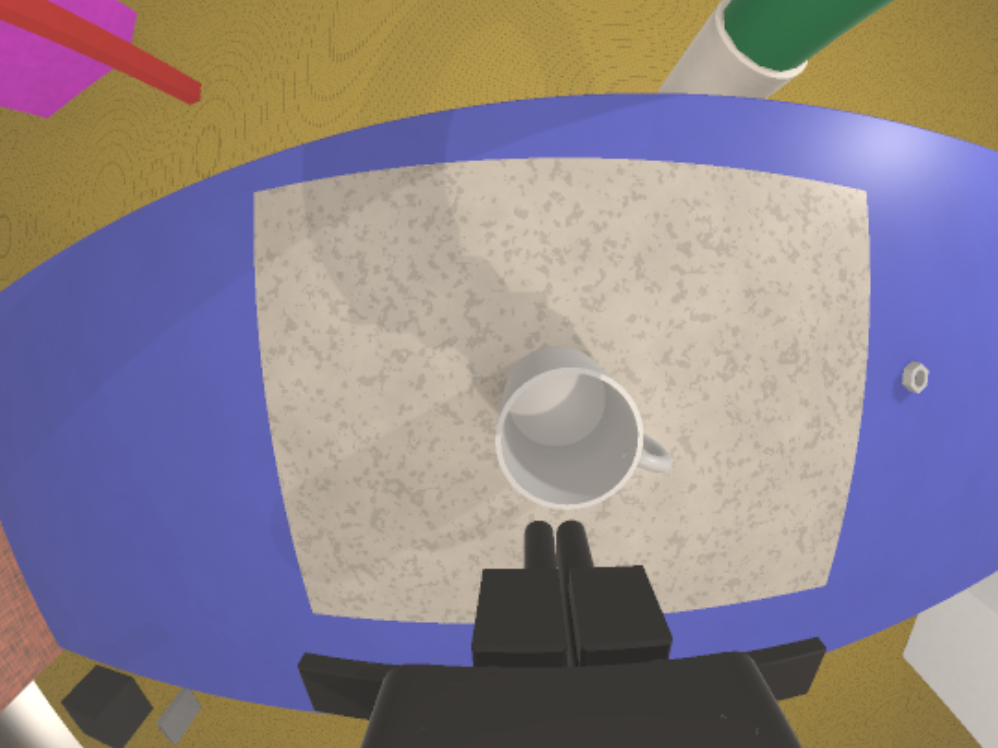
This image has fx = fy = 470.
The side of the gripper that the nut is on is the right.
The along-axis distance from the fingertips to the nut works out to nineteen centimetres.
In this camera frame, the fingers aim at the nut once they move up.
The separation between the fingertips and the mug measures nineteen centimetres.
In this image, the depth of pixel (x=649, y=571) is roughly thirty-eight centimetres.
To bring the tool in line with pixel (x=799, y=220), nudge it right.
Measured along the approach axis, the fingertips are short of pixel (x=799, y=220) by nineteen centimetres.
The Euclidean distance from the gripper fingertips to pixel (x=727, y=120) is thirty-four centimetres.
